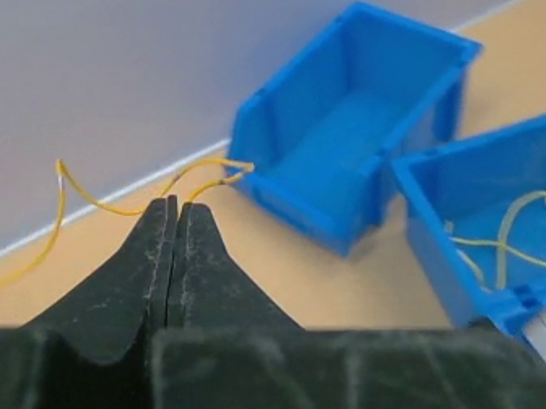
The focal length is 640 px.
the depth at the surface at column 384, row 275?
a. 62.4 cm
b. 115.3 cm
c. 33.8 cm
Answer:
a.
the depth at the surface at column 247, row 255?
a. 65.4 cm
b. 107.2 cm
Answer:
a.
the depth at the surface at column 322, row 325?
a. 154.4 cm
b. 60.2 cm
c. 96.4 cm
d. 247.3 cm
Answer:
b.
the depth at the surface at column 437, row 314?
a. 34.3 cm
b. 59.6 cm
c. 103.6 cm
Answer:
b.
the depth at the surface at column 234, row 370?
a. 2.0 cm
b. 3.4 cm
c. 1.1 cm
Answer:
b.
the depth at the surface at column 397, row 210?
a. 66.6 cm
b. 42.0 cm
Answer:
a.
